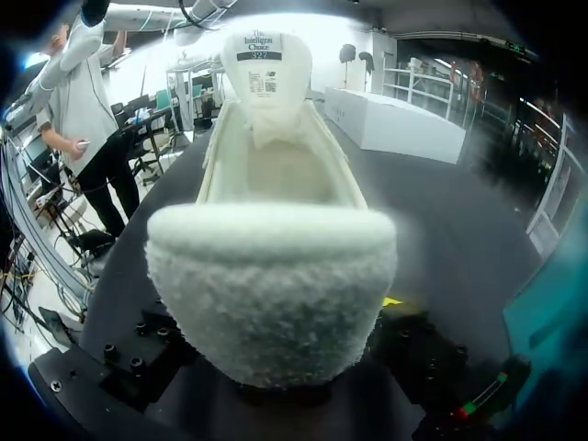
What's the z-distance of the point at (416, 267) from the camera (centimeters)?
around 14.1 cm
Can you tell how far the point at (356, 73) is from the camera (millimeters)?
around 3296 mm
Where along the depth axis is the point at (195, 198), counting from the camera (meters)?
around 0.224 m
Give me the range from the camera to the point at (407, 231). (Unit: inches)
around 6.9 in
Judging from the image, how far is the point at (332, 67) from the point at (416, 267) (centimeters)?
around 471.1 cm
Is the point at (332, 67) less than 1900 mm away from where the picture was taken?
no
